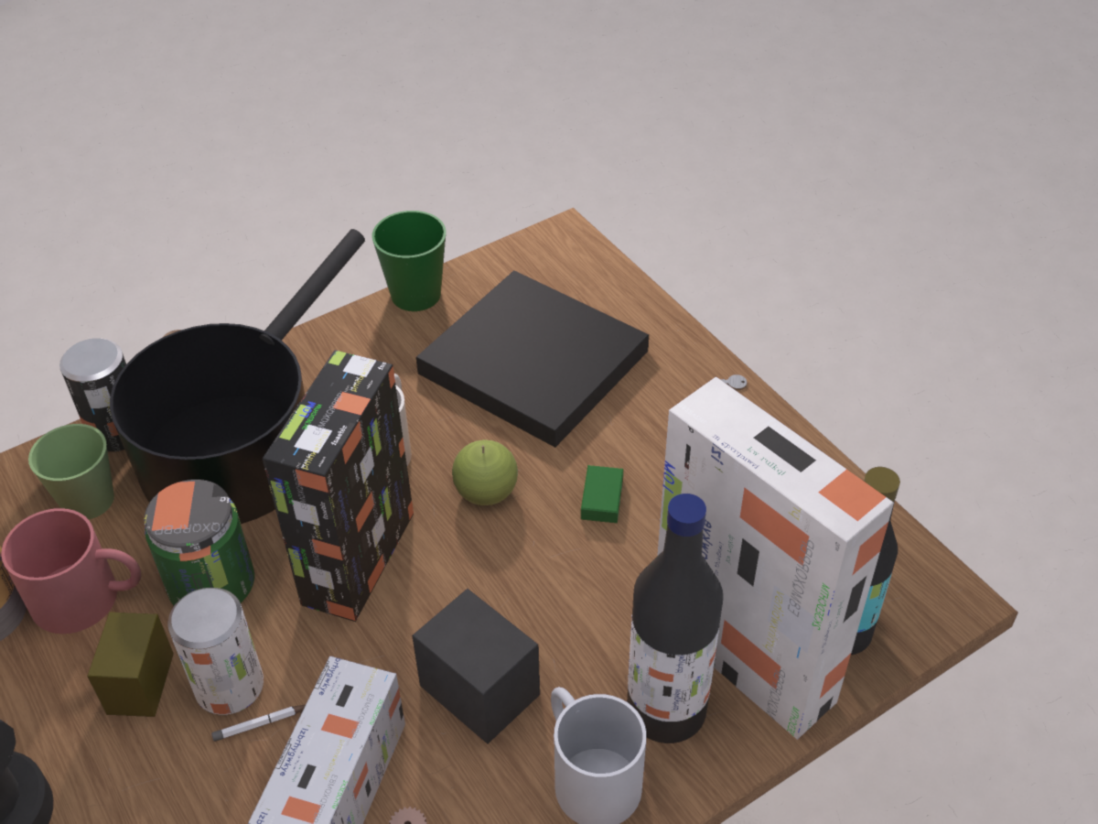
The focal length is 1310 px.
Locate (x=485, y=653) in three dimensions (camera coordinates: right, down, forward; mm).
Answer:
(-58, 218, 1184)

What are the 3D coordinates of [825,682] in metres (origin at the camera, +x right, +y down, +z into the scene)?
(0.249, 0.243, 1.177)

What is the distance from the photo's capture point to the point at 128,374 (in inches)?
55.50

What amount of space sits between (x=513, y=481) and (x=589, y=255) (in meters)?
0.423

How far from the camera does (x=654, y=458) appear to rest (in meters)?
1.459

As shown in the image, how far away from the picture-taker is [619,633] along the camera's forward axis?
1302mm

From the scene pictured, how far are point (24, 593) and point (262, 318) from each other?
67.80 inches

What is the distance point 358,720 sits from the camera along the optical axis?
3.732 feet

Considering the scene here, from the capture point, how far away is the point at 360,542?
1274mm

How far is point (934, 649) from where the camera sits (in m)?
1.284

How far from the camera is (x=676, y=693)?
1153 mm

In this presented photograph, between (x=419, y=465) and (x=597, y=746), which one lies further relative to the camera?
(x=419, y=465)

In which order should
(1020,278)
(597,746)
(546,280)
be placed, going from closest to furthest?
(597,746) < (546,280) < (1020,278)

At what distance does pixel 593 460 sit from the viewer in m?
1.457

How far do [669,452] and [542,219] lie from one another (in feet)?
6.904

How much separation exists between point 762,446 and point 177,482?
583mm

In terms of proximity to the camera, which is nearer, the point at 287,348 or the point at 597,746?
the point at 597,746
